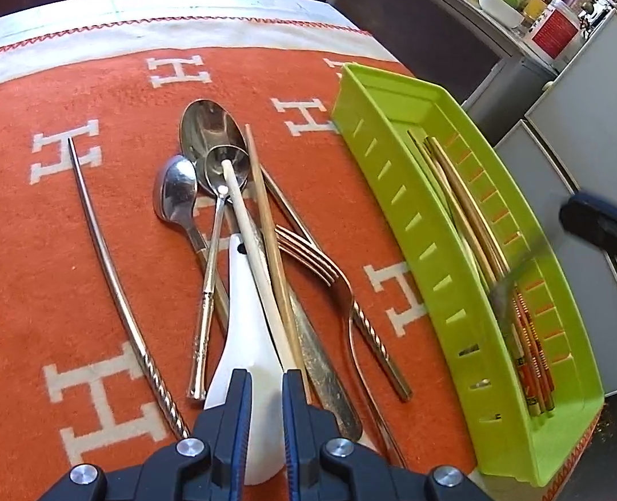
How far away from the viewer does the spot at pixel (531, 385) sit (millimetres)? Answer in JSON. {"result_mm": 205}
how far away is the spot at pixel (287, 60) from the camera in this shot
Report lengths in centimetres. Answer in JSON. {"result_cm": 30.3}
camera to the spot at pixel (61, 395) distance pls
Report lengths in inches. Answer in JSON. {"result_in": 4.5}
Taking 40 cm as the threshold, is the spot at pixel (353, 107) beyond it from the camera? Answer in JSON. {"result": false}
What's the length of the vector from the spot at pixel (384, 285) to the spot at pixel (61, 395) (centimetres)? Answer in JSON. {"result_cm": 18.0}
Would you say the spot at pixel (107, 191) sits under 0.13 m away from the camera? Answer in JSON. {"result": false}
